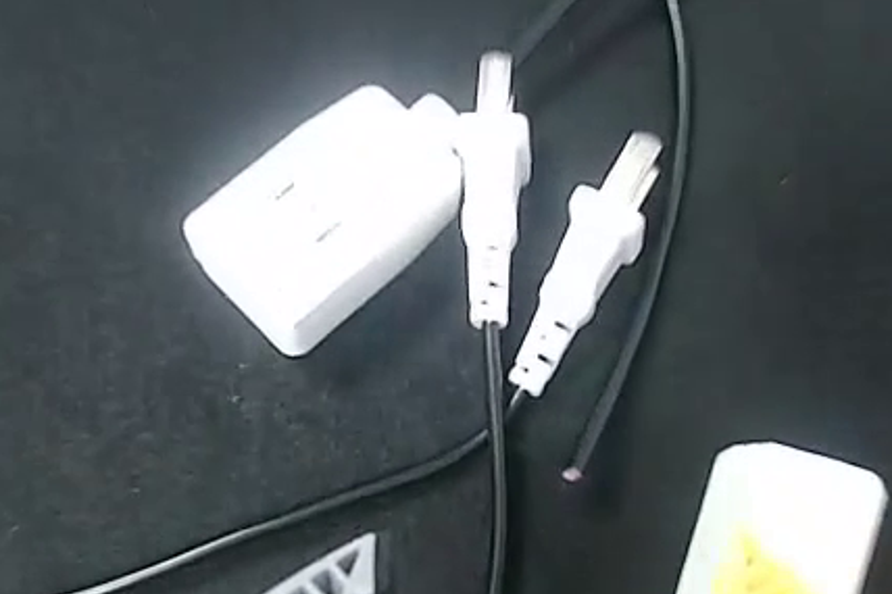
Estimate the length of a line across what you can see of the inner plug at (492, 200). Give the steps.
True size ~ 5.3 cm
Edge pixels: (492, 53), (492, 324)
Size in the image = 324 - 53 = 271 px
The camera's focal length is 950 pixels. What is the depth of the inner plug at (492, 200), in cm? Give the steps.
Distance = focal length * true size / size in the image = 950 * 5.3 / 271 = 18.6 cm
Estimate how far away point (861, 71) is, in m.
0.208
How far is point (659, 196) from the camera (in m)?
0.199
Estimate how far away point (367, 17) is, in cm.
21.0
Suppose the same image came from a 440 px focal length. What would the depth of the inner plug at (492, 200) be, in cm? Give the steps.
Distance = focal length * true size / size in the image = 440 * 5.3 / 271 = 8.6 cm
